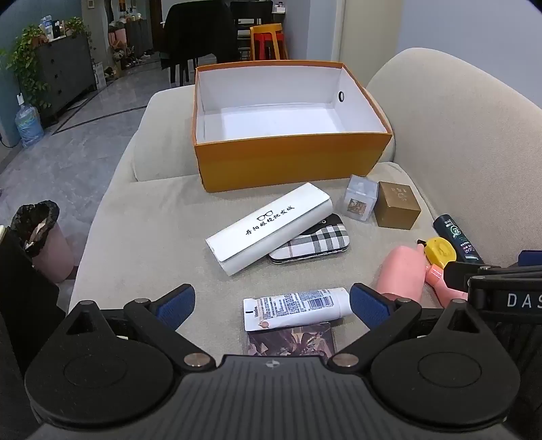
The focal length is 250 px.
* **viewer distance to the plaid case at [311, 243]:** 0.29 m.
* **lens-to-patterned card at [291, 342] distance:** 0.22 m.
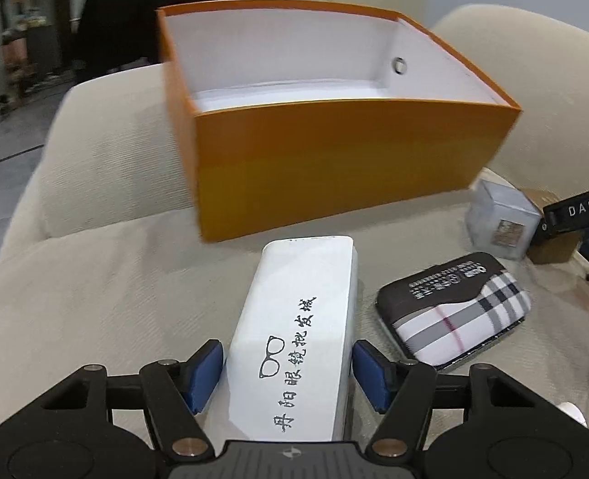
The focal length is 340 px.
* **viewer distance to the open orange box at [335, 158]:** 0.21 m.
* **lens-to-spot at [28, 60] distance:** 2.89 m.
